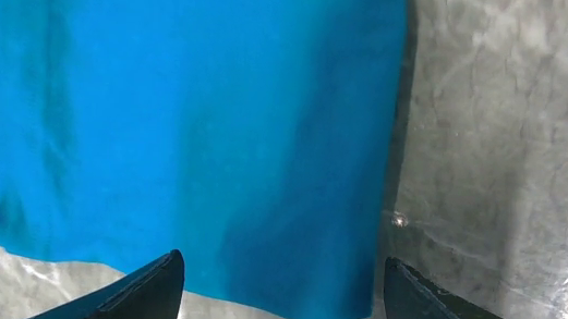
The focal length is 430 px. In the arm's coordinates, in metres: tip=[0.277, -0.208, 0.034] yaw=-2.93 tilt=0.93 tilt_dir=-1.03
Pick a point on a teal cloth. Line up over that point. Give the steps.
Teal cloth: at (156, 103)
Going straight down, the gripper lands at: (302, 261)
Gap right in the image ~ -0.065 m
Gap up in the image ~ 0.064 m
Image right, in the arm's axes = (cos(yaw), sin(yaw)) = (cos(-2.93), sin(-2.93)) = (-0.978, -0.210)
Image up, in the arm's axes = (-sin(yaw), cos(yaw)) = (0.210, -0.978)
Move = gap right * image right + gap up * image up = -0.065 * (-0.978, -0.210) + 0.064 * (0.210, -0.978) = (0.077, -0.049) m
New position = tip + move = (0.277, -0.208) + (0.077, -0.049) = (0.354, -0.257) m
Length of the move = sqrt(0.077**2 + (-0.049)**2) = 0.091 m
Lined up already (within 0.02 m)? 0.091 >= 0.02, so no
